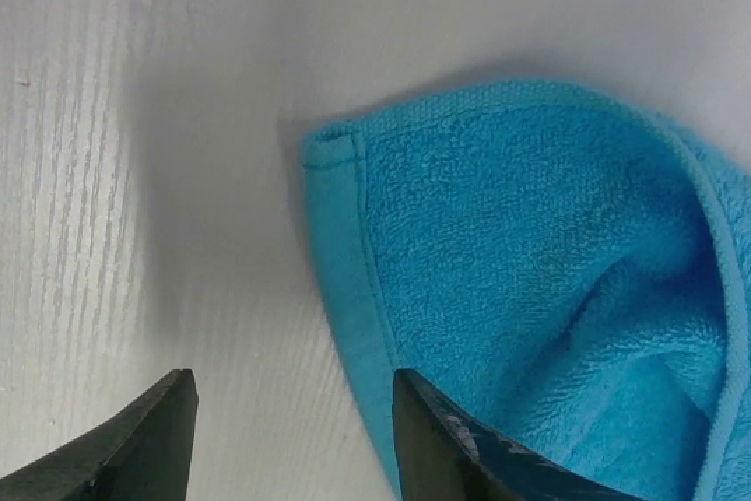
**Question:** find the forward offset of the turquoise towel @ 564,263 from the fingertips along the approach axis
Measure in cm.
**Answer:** Approximately 2.7 centimeters

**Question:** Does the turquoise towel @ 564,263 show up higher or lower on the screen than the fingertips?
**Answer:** Higher

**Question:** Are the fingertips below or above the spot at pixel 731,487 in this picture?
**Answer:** Above

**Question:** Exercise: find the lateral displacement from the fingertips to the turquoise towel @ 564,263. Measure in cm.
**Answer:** 7.1 centimeters to the right

